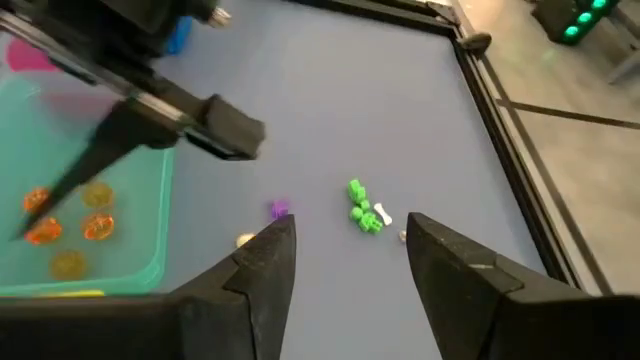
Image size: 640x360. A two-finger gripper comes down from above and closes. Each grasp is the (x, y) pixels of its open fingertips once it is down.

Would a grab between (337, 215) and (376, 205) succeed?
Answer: Yes

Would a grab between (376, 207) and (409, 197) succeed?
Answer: No

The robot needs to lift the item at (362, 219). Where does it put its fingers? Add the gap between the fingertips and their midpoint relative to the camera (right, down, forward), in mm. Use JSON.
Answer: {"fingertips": [[339, 216], [375, 204]], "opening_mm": 46, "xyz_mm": [42, 32, 346]}

